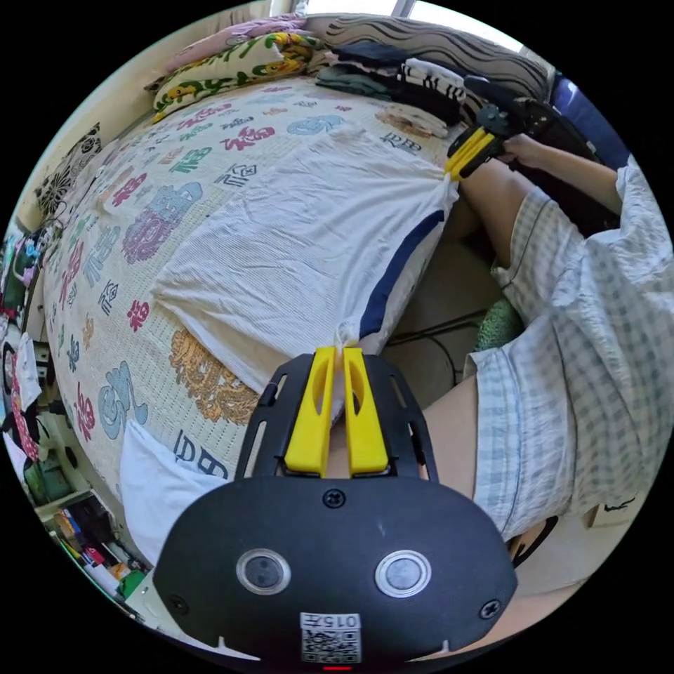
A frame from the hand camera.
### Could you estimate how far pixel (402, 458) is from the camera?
From the lens, pixel (402, 458) is about 0.061 m away.

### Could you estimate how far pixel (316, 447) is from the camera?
From the lens, pixel (316, 447) is about 0.066 m away.

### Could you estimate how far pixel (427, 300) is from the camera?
From the lens, pixel (427, 300) is about 0.933 m away.

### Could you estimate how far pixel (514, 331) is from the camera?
From the lens, pixel (514, 331) is about 0.286 m away.

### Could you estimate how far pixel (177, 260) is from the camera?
From the lens, pixel (177, 260) is about 0.252 m away.

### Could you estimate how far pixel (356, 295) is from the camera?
From the lens, pixel (356, 295) is about 0.268 m away.

